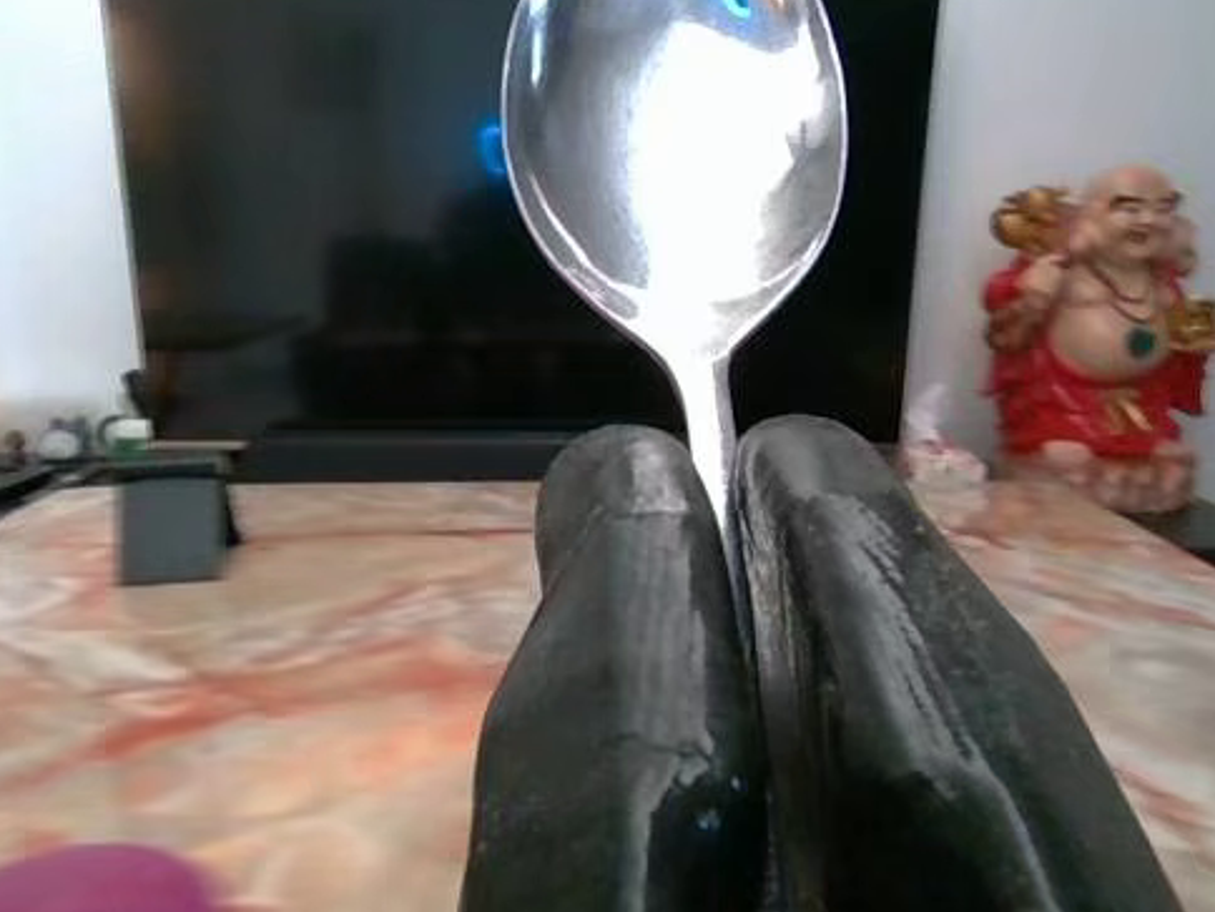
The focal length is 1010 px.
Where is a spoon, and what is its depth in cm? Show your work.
Pixel: (676, 111)
Edge pixels: (525, 219), (834, 219)
Size in pixels = 834 - 525 = 309 px
True size ~ 3.6 cm
Depth = focal length * true size / size in pixels = 1010 * 3.6 / 309 = 11.8 cm
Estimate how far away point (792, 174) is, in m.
0.117
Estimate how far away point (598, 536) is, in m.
0.076
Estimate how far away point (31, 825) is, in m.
0.394
